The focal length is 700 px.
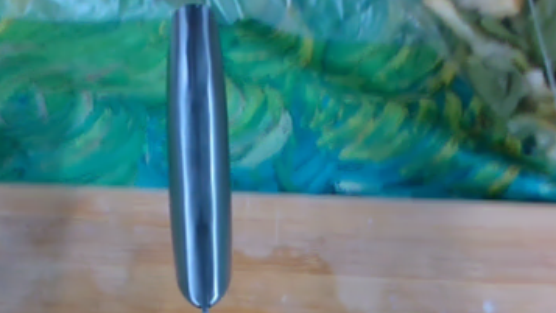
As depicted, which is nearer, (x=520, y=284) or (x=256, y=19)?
(x=520, y=284)

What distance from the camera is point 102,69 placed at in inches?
13.84

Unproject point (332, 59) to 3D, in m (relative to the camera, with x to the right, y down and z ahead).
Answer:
(0.026, -0.047, 0.355)

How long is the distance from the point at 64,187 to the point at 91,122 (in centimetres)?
3.6

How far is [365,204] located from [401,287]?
1.62 inches

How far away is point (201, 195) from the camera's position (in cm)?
17.0

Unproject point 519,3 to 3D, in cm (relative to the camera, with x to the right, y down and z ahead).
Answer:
(10.7, -6.7, 33.3)

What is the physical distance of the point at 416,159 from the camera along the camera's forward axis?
0.344 metres

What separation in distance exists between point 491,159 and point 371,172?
0.056 meters

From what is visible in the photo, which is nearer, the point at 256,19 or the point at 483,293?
the point at 483,293

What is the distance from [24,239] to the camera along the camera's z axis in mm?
326

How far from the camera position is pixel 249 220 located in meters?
0.330

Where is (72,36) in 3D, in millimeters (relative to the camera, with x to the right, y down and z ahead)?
(-104, -61, 354)

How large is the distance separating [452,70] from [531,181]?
0.212 ft

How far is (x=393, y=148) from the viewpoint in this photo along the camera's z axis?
345 millimetres

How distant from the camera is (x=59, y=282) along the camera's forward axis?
0.323m

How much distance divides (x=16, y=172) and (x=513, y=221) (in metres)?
0.237

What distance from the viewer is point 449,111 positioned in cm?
35.1

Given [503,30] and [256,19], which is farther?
[256,19]

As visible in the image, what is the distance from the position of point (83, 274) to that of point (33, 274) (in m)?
0.024

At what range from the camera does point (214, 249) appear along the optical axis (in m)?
0.172
